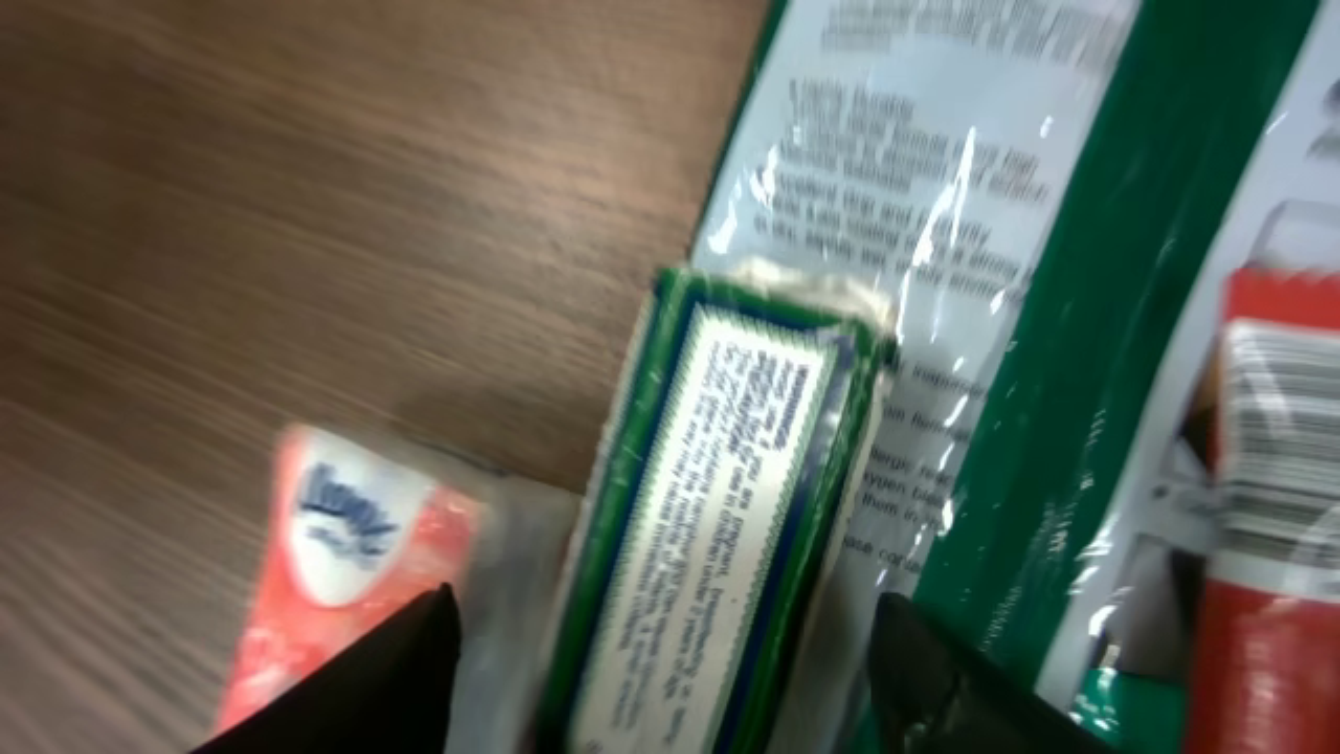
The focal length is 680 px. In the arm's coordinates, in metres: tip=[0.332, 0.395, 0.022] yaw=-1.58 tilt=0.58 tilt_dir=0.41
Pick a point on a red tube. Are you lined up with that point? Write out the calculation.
Red tube: pixel (1267, 526)
Spot straight below the gripper: (662, 624)
Gap right in the image ~ 0.075 m
Gap up in the image ~ 0.015 m
Image right, in the arm's axes = (cos(yaw), sin(yaw)) = (cos(-1.58), sin(-1.58)) = (-0.009, -1.000)
Image up, in the arm's axes = (-sin(yaw), cos(yaw)) = (1.000, -0.009)
Move = gap right * image right + gap up * image up = 0.075 * (-0.009, -1.000) + 0.015 * (1.000, -0.009) = (0.014, -0.075) m
Goal = tip + move = (0.332, 0.395) + (0.014, -0.075) = (0.346, 0.320) m
Length of the move = sqrt(0.014**2 + (-0.075)**2) = 0.076 m
Lined up (within 0.02 m)? 0.076 >= 0.02, so no
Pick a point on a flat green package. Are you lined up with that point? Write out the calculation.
Flat green package: pixel (1047, 315)
Spot straight below the gripper: (662, 624)
Gap right in the image ~ 0.055 m
Gap up in the image ~ 0.044 m
Image right, in the arm's axes = (cos(yaw), sin(yaw)) = (cos(-1.58), sin(-1.58)) = (-0.009, -1.000)
Image up, in the arm's axes = (-sin(yaw), cos(yaw)) = (1.000, -0.009)
Move = gap right * image right + gap up * image up = 0.055 * (-0.009, -1.000) + 0.044 * (1.000, -0.009) = (0.044, -0.055) m
Goal = tip + move = (0.332, 0.395) + (0.044, -0.055) = (0.376, 0.340) m
Length of the move = sqrt(0.044**2 + (-0.055)**2) = 0.070 m
Lined up (within 0.02 m)? 0.070 >= 0.02, so no
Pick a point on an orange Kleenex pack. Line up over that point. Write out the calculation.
Orange Kleenex pack: pixel (325, 553)
Spot straight below the gripper: (662, 624)
Gap right in the image ~ -0.059 m
Gap up in the image ~ 0.006 m
Image right, in the arm's axes = (cos(yaw), sin(yaw)) = (cos(-1.58), sin(-1.58)) = (-0.009, -1.000)
Image up, in the arm's axes = (-sin(yaw), cos(yaw)) = (1.000, -0.009)
Move = gap right * image right + gap up * image up = -0.059 * (-0.009, -1.000) + 0.006 * (1.000, -0.009) = (0.007, 0.059) m
Goal = tip + move = (0.332, 0.395) + (0.007, 0.059) = (0.339, 0.454) m
Length of the move = sqrt(0.007**2 + 0.059**2) = 0.059 m
Lined up before moving (within 0.02 m)? 0.059 >= 0.02, so no
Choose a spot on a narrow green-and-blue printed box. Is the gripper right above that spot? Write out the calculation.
Narrow green-and-blue printed box: pixel (712, 503)
Spot straight below the gripper: (662, 624)
Gap right in the image ~ 0.009 m
Gap up in the image ~ 0.017 m
Image right, in the arm's axes = (cos(yaw), sin(yaw)) = (cos(-1.58), sin(-1.58)) = (-0.009, -1.000)
Image up, in the arm's axes = (-sin(yaw), cos(yaw)) = (1.000, -0.009)
Move = gap right * image right + gap up * image up = 0.009 * (-0.009, -1.000) + 0.017 * (1.000, -0.009) = (0.017, -0.009) m
Goal = tip + move = (0.332, 0.395) + (0.017, -0.009) = (0.349, 0.386) m
Length of the move = sqrt(0.017**2 + (-0.009)**2) = 0.019 m
Lined up (within 0.02 m)? 0.019 < 0.02, so yes
